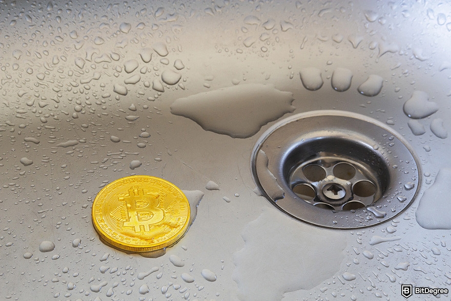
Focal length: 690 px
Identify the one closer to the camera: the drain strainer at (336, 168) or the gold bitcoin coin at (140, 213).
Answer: gold bitcoin coin
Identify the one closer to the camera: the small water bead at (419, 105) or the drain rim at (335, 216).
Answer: drain rim
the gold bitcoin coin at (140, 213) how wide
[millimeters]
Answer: 38
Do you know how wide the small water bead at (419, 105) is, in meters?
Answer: 0.017
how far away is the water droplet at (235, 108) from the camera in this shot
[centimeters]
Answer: 32.5
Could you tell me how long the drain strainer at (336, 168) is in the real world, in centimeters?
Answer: 7.6
